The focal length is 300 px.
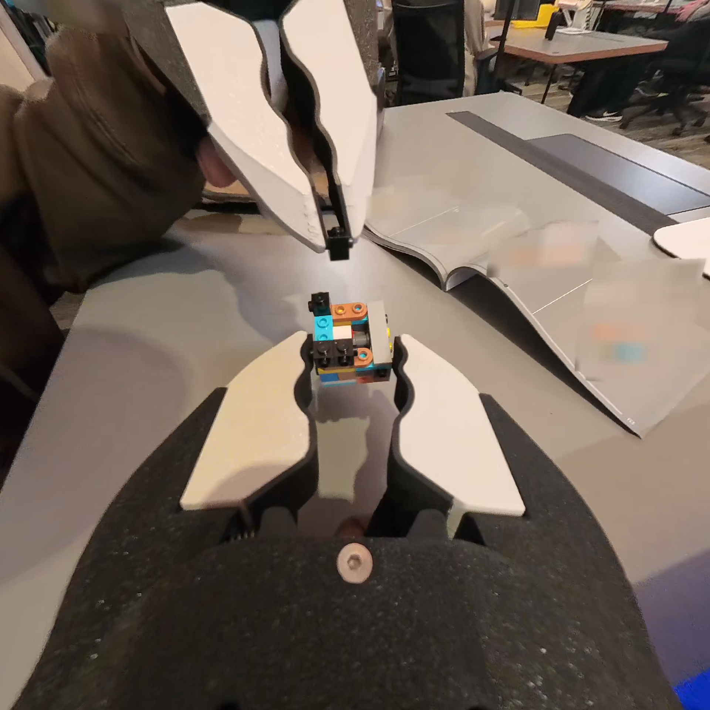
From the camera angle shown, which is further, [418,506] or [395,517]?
[395,517]

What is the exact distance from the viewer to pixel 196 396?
0.700 ft

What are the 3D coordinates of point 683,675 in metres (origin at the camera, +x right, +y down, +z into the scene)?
(0.134, 0.131, 0.122)

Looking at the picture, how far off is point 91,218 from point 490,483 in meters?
0.34

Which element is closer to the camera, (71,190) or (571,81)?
(71,190)

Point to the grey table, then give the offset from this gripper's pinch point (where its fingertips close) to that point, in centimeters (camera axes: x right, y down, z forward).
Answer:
(154, 326), offset (-17.4, -1.6, 11.4)

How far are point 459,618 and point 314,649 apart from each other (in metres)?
0.02

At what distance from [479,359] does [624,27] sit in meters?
5.56

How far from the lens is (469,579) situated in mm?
48

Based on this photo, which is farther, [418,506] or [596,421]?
[596,421]

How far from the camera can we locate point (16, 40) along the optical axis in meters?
2.45

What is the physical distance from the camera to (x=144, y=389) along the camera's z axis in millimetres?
218

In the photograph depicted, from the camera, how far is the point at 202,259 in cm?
31.7

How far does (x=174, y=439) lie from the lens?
75 millimetres

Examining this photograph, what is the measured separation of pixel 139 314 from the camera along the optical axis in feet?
0.88

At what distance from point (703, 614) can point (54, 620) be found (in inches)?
11.71

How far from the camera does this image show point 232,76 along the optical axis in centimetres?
10.6

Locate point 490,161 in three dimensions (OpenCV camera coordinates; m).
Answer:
(0.199, -0.285, 0.438)

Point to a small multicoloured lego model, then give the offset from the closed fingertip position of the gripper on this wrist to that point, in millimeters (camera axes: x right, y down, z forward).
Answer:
(347, 340), offset (-3, 2, -23)
